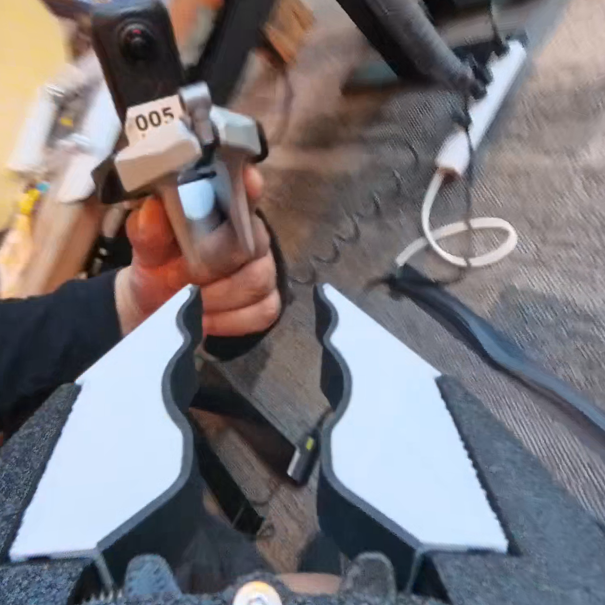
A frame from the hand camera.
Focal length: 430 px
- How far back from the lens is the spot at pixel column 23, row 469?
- It's 6.7 cm away.
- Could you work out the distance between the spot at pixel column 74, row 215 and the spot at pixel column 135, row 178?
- Best guess: 40.0 cm.
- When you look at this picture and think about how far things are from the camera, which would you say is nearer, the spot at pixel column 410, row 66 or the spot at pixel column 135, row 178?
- Closer: the spot at pixel column 135, row 178
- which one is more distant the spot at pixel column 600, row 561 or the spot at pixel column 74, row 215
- The spot at pixel column 74, row 215, I'd say.
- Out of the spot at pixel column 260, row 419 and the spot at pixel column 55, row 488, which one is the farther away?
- The spot at pixel column 260, row 419 lies farther out.
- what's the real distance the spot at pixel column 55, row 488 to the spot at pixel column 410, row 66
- 132.5 cm
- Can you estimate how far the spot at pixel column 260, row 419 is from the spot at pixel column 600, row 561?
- Somewhere around 110.1 cm.
